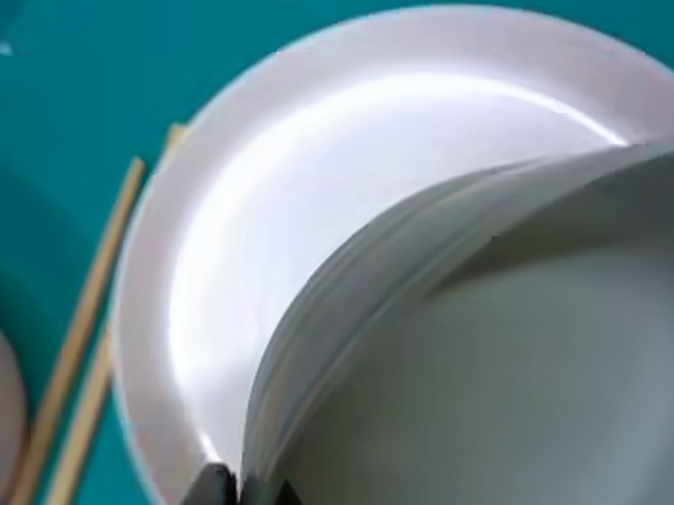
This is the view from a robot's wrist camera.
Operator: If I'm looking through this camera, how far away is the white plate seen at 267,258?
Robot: about 8.5 inches
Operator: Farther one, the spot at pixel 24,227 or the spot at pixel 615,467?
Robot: the spot at pixel 24,227
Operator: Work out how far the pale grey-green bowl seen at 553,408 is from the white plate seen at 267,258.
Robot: about 4.7 inches
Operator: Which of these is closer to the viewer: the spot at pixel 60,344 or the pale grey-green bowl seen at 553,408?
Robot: the pale grey-green bowl seen at 553,408
